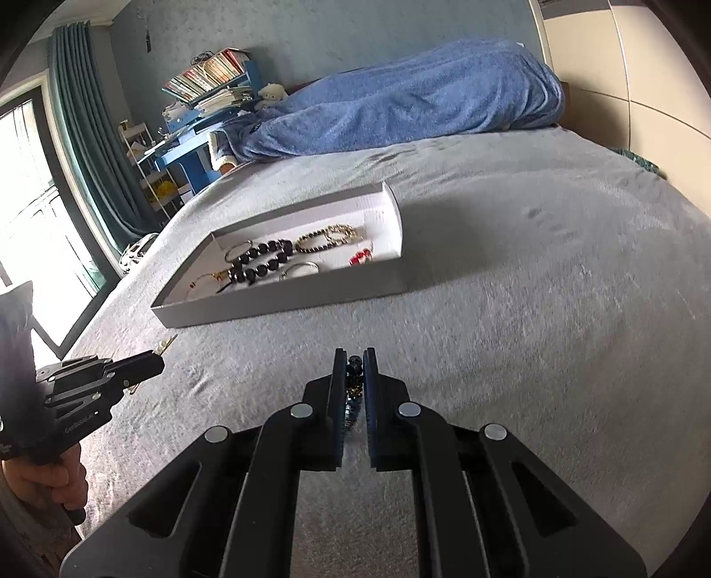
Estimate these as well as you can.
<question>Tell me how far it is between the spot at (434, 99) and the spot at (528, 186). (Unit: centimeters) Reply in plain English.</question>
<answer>The actual distance between the spot at (434, 99) and the spot at (528, 186) is close to 64.8 cm.</answer>
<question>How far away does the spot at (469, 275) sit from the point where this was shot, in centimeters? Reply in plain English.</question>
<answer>Along the camera's viewing axis, the spot at (469, 275) is 22.6 cm out.</answer>
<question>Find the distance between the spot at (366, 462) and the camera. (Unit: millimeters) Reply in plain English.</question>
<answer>The distance between the lens and the spot at (366, 462) is 131 mm.</answer>
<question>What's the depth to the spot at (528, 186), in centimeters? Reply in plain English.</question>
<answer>From where the picture was taken, the spot at (528, 186) is about 33.8 cm away.</answer>
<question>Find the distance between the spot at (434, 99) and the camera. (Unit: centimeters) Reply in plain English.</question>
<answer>Looking through the camera, the spot at (434, 99) is about 74.5 cm away.</answer>
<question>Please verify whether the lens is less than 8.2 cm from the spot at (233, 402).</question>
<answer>Nope</answer>
